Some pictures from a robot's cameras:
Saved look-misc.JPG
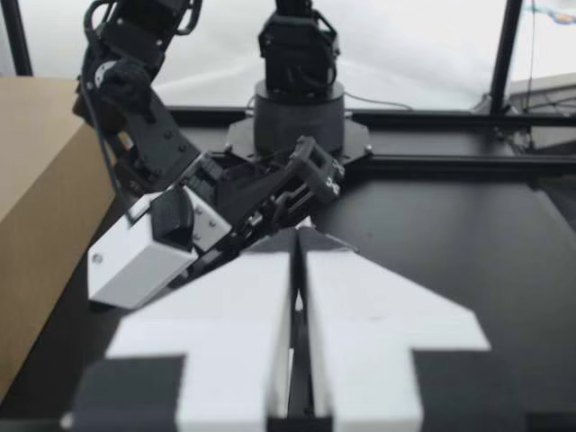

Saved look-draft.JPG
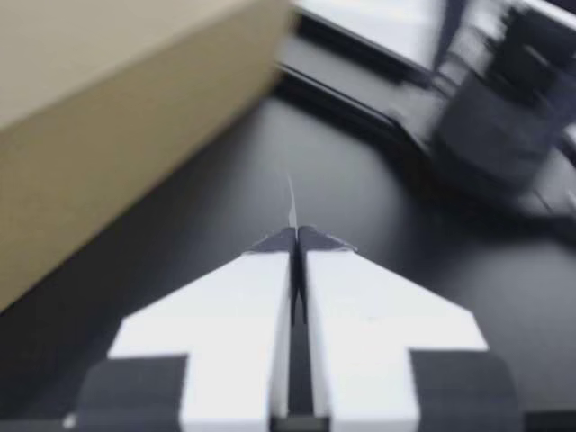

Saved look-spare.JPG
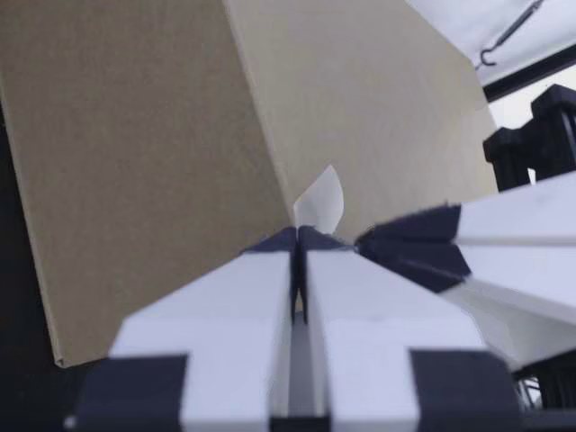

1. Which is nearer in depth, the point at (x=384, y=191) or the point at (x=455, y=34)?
The point at (x=384, y=191) is closer to the camera.
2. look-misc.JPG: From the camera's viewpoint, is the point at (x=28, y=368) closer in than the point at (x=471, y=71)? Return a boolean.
True
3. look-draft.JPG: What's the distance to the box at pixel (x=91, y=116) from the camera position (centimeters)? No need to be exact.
That's 30cm.
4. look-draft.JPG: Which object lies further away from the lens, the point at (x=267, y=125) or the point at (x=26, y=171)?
The point at (x=267, y=125) is the more distant one.
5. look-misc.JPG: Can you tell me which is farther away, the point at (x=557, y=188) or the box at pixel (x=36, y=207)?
The point at (x=557, y=188) is deeper.
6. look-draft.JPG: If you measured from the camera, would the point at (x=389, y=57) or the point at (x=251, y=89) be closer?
That would be the point at (x=251, y=89).
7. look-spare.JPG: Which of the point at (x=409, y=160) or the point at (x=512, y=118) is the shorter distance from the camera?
The point at (x=409, y=160), by the look of it.
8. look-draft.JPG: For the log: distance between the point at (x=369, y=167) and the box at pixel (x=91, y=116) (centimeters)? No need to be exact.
I'd say 29cm.
